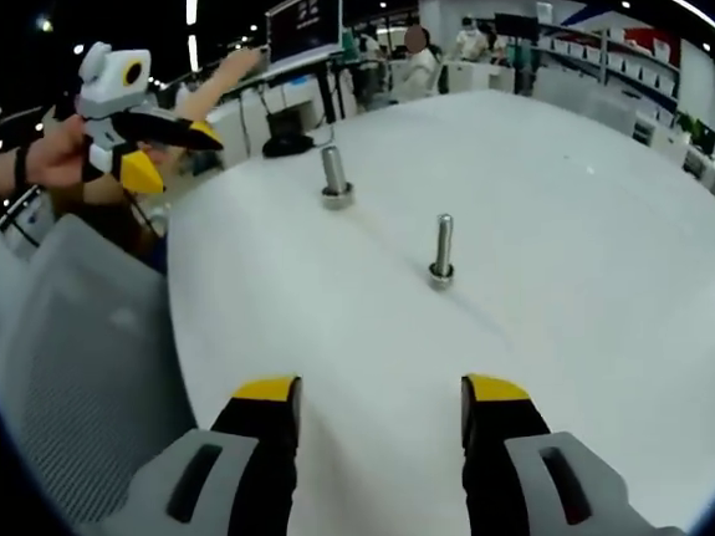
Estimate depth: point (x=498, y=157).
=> about 33.3 cm
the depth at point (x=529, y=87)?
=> about 270.8 cm
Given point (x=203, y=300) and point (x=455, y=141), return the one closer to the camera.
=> point (x=203, y=300)
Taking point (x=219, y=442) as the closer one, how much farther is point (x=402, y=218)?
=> about 20.1 cm
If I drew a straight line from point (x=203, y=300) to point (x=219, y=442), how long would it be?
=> about 20.5 cm
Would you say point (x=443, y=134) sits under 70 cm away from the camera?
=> yep
